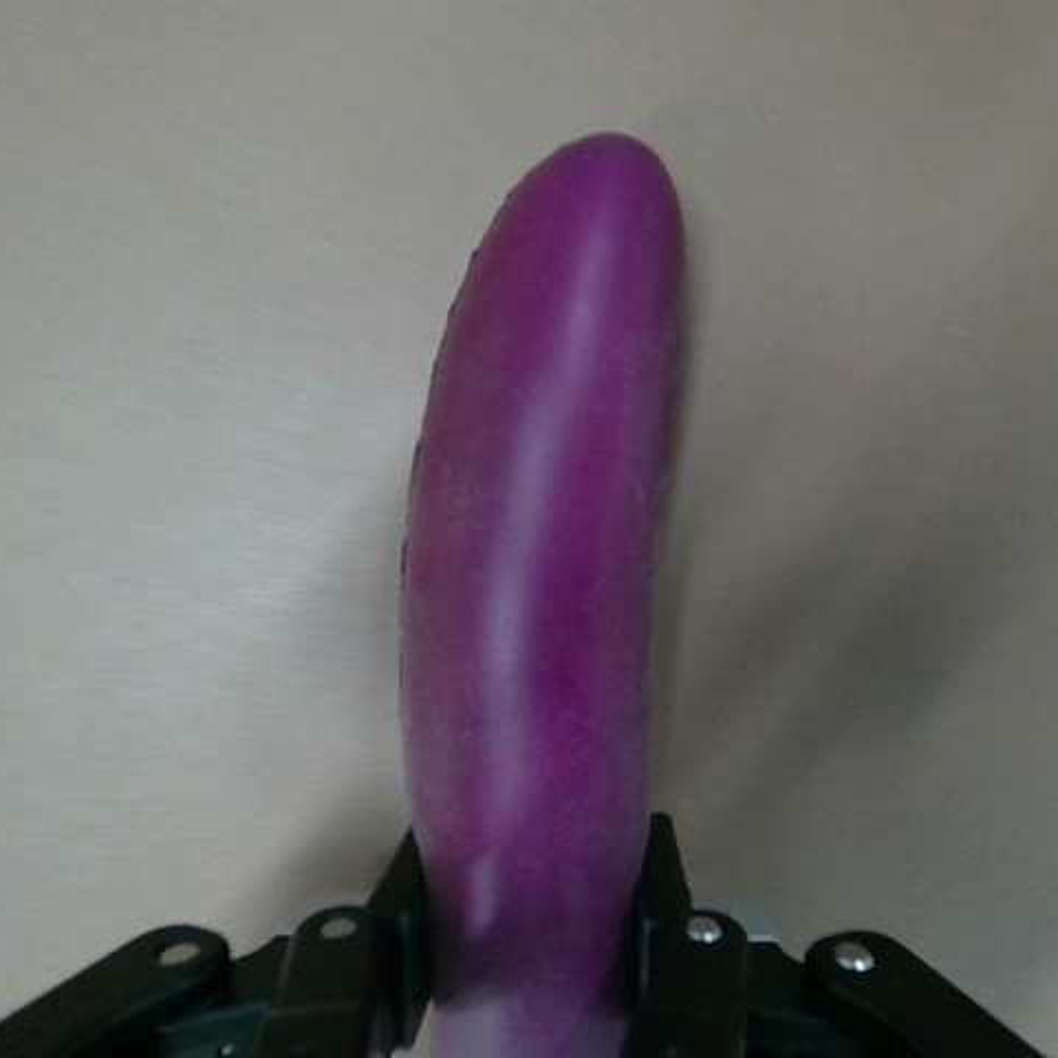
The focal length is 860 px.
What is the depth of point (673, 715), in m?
0.159
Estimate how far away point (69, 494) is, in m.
0.151
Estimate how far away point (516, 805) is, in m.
0.116
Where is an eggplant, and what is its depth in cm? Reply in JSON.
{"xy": [536, 497], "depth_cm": 11.3}
